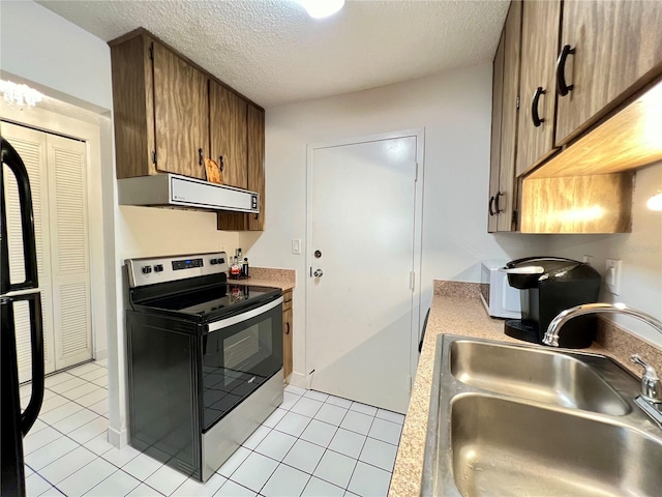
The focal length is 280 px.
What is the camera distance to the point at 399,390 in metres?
2.06

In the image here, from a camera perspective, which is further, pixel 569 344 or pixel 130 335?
pixel 130 335

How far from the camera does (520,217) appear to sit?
1111 millimetres

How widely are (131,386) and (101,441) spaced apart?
1.43ft

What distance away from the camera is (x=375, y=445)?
1756mm

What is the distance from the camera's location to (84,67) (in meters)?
1.48

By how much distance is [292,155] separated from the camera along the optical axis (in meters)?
2.34

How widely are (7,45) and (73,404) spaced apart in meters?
2.29

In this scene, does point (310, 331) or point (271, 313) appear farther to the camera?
point (310, 331)

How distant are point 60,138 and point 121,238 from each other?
166 centimetres

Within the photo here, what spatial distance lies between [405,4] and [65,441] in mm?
3071

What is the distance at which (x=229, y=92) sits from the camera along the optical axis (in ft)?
6.73

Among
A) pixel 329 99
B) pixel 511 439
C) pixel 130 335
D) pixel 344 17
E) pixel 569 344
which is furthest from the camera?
pixel 329 99

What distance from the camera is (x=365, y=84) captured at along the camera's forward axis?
6.55 feet

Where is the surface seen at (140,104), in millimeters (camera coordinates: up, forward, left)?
(773, 1518, 1023)

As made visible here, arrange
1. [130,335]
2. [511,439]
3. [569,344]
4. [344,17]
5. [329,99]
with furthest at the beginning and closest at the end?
[329,99]
[130,335]
[344,17]
[569,344]
[511,439]

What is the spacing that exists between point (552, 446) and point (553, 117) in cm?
85

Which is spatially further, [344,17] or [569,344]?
[344,17]

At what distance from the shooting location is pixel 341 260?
2.19 m

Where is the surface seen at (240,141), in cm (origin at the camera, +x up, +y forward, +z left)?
(82, 217, 69)

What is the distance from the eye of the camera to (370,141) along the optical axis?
206cm

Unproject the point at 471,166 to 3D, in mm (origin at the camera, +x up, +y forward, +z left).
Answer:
(533, 1837, -909)

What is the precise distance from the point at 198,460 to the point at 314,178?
191cm
